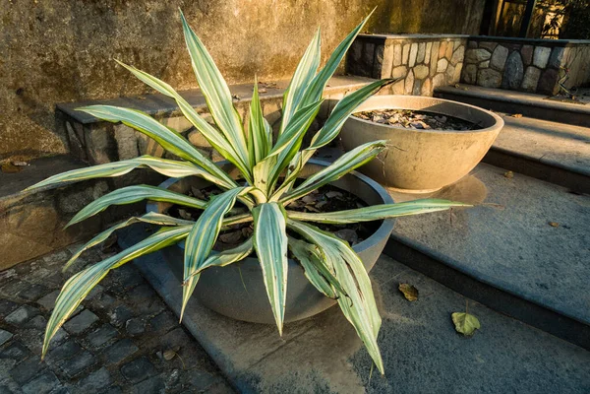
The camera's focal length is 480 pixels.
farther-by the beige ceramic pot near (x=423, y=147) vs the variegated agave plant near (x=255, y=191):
0.47 meters
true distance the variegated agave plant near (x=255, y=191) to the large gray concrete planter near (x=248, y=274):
0.23 meters
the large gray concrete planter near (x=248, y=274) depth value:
1.19 meters
